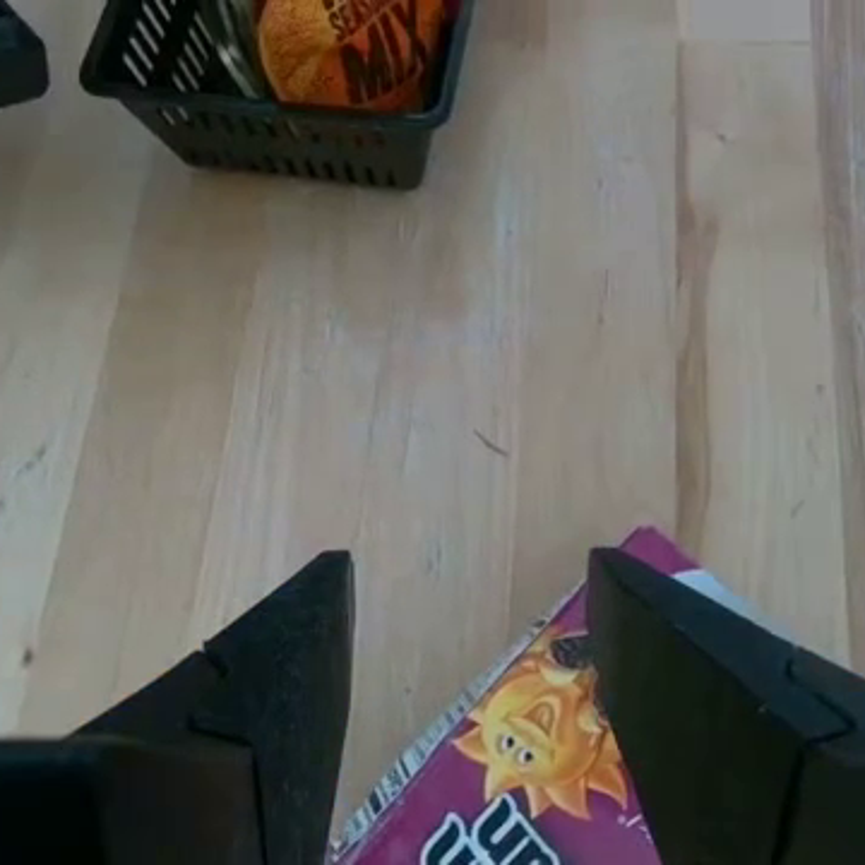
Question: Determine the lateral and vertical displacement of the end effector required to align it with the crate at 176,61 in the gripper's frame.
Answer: left by 8.5 cm; up by 8.7 cm

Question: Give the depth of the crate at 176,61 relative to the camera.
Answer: approximately 26.6 cm

